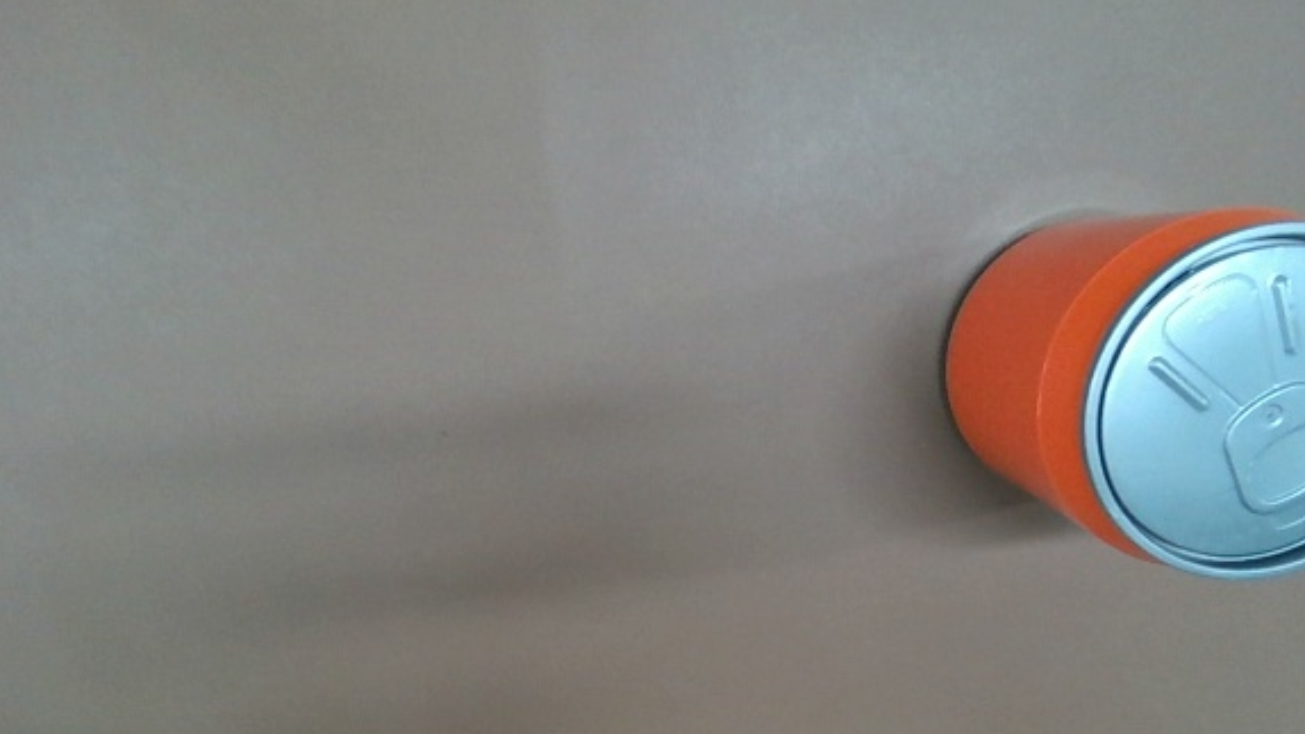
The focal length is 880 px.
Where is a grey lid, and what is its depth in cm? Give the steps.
Location: (1244, 407)
Opposite edges: (1243, 230), (1243, 576)
Apparent size = 576 − 230 = 346 px
Physical size ≈ 16.1 cm
Distance from the camera = focal length × physical size ÷ apparent size = 880 × 16.1 ÷ 346 = 40.9 cm
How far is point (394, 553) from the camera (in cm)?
63.7
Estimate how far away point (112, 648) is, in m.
0.660
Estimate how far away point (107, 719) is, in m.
0.675
